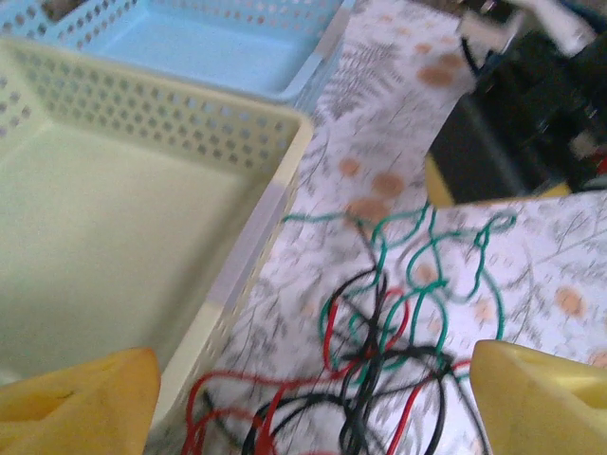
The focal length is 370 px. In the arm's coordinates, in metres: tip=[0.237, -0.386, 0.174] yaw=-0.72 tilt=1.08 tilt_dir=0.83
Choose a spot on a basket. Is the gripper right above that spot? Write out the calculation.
Basket: at (272, 51)
Where the gripper would land: (306, 438)
Offset right in the picture: about -0.038 m
Offset up in the picture: about 0.396 m
Picture right, in the arm's axes = (cos(yaw), sin(yaw)) = (cos(-0.72), sin(-0.72)) = (0.752, -0.659)
Picture up, in the arm's axes = (-sin(yaw), cos(yaw)) = (0.659, 0.752)
Move = offset right * picture right + offset up * picture up = -0.038 * (0.752, -0.659) + 0.396 * (0.659, 0.752) = (0.232, 0.323) m
New position = tip + move = (0.237, -0.386) + (0.232, 0.323) = (0.469, -0.063) m
Length of the move = sqrt(0.232^2 + 0.323^2) = 0.398 m
Lined up (within 0.02 m)? 0.398 >= 0.02, so no
